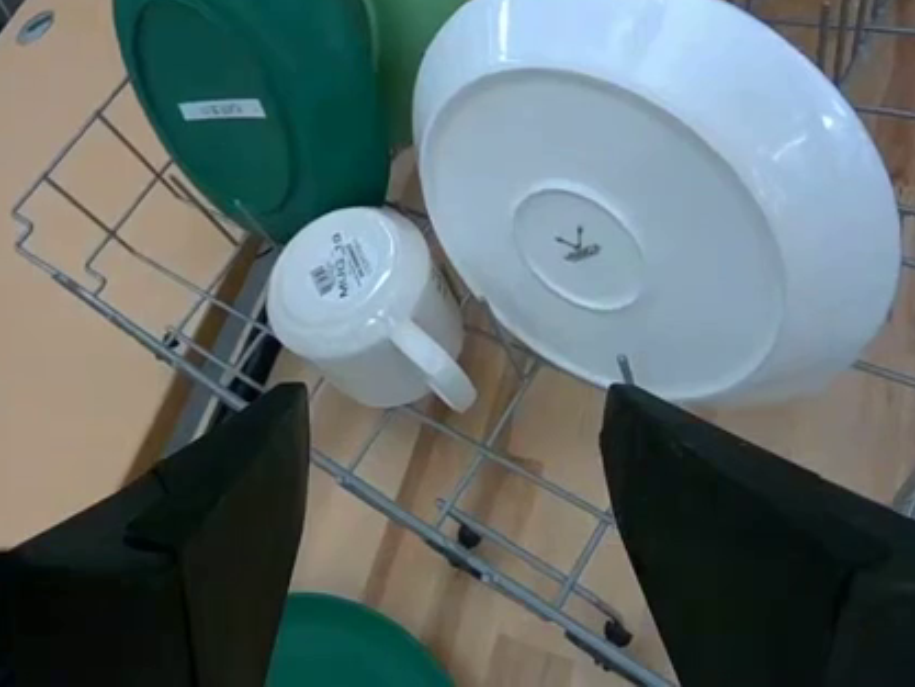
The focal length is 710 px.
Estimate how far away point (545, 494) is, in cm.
43.5
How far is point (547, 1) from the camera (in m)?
0.270
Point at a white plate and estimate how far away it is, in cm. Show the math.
Pixel: (661, 203)
Endpoints: (422, 184), (889, 184)
Size in the image = 889 − 422 = 467 px
Actual size ≈ 19.5 cm
Distance = focal length × actual size ÷ size in the image = 710 × 19.5 ÷ 467 = 29.6 cm
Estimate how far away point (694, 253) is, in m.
0.278
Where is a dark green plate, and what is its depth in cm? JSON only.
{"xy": [238, 3], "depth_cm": 38.9}
